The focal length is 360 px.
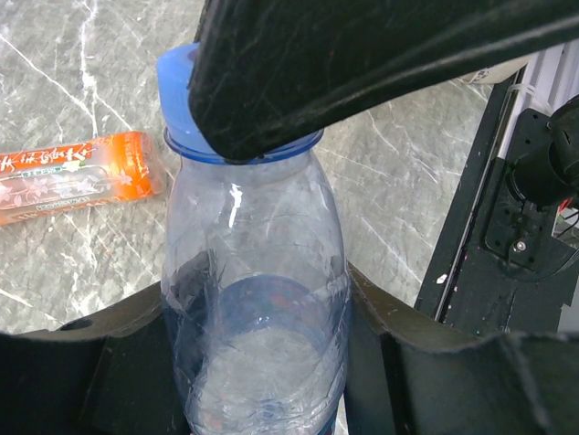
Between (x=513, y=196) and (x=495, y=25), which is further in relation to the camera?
(x=513, y=196)

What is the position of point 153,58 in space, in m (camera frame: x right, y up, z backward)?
(-0.161, 0.189, -0.421)

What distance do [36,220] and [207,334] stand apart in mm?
360

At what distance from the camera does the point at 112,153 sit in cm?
31.4

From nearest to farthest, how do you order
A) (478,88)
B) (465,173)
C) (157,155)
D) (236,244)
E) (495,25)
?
(495,25) → (236,244) → (157,155) → (465,173) → (478,88)

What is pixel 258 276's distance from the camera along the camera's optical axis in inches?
2.94

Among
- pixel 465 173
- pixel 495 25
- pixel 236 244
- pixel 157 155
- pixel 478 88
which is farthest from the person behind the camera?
pixel 478 88

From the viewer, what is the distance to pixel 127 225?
36.0 centimetres

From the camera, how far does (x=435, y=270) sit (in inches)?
15.00

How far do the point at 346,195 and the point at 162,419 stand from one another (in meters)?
0.328

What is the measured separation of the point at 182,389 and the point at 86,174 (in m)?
0.271

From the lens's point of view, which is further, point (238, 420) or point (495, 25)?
point (238, 420)

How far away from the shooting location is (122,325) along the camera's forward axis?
7.5 cm

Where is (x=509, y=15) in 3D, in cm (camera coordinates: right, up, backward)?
(2.8, 2.6, -4.6)

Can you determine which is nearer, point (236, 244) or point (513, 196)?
point (236, 244)

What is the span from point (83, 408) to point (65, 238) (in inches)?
13.55

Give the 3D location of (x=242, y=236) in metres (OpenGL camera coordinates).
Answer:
(-0.009, -0.004, -0.072)

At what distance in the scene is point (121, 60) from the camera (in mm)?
415

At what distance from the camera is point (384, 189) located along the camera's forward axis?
1.316 feet

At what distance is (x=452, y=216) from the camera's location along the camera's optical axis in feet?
1.318

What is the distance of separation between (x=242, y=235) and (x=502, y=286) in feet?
1.290

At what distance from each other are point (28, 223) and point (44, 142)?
0.296 ft

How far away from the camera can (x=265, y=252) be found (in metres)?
0.074
